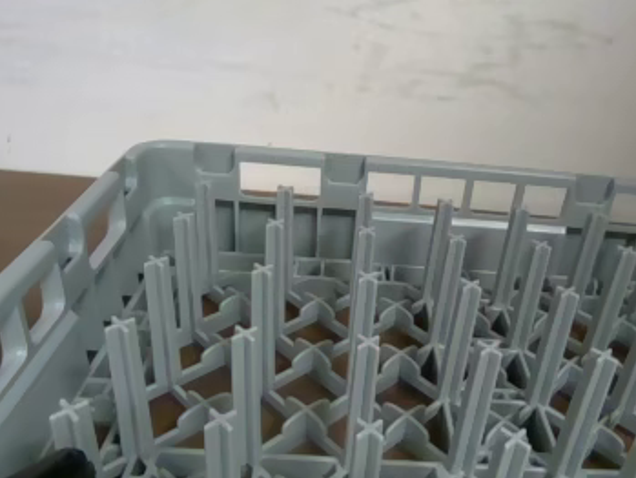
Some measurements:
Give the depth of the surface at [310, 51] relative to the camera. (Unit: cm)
56.4 cm
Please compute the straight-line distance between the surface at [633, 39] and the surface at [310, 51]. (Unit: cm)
30.0 cm
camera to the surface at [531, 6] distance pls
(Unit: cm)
52.6 cm
